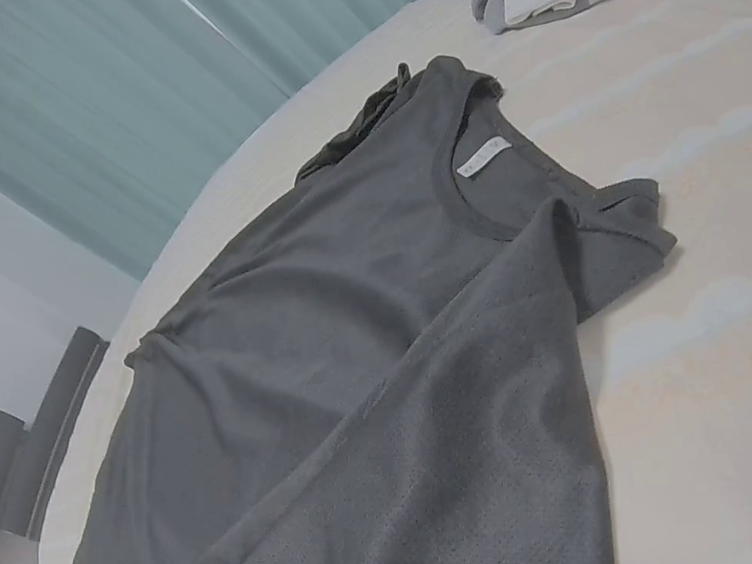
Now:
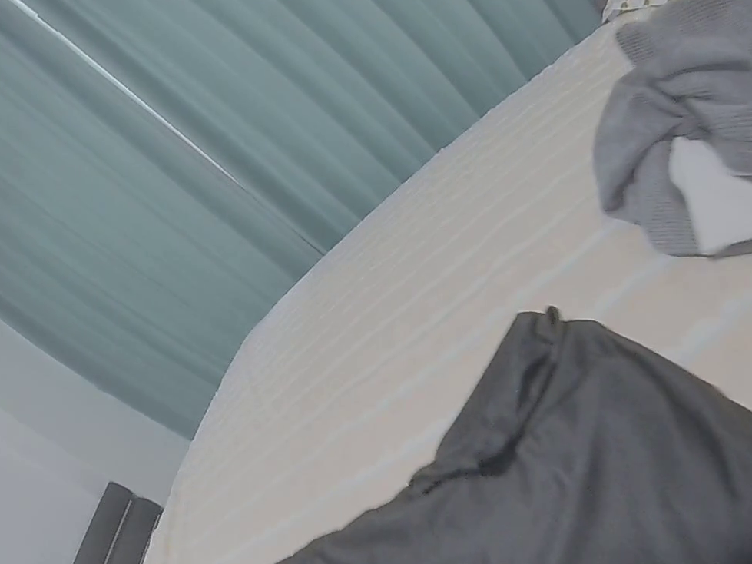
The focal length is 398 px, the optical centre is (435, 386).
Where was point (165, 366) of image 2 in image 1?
[135, 212]
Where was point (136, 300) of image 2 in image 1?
[110, 146]
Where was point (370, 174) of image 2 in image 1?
[346, 27]
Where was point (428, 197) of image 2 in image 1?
[382, 37]
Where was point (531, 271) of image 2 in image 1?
[416, 62]
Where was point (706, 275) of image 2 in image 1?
[509, 39]
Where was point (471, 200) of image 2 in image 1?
[407, 33]
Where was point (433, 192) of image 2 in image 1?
[388, 34]
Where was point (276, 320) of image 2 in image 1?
[241, 153]
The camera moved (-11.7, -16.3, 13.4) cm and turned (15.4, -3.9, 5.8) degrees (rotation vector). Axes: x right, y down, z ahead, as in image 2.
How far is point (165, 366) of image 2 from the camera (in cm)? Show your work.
Match in image 1: (135, 212)
Lens distortion: too large to triangulate
Depth by eye: about 189.9 cm
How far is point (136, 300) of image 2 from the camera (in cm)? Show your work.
Match in image 1: (110, 146)
Lens distortion: too large to triangulate
Depth by eye: about 161.1 cm
